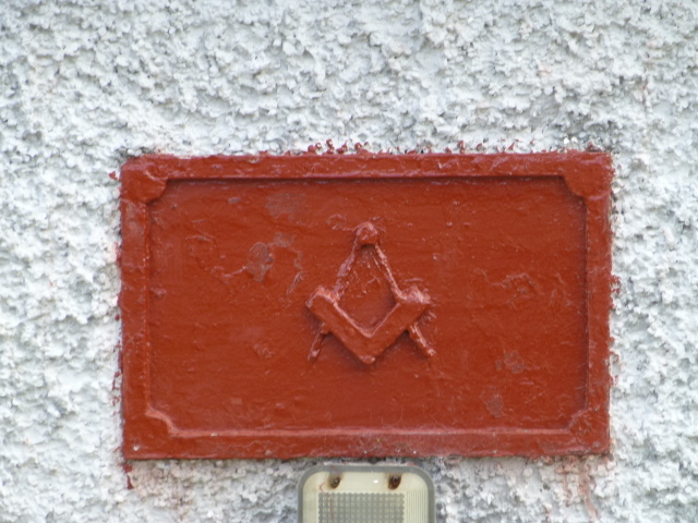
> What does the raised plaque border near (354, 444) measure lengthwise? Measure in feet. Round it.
Roughly 2 feet.
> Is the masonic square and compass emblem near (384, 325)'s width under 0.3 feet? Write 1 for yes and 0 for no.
0
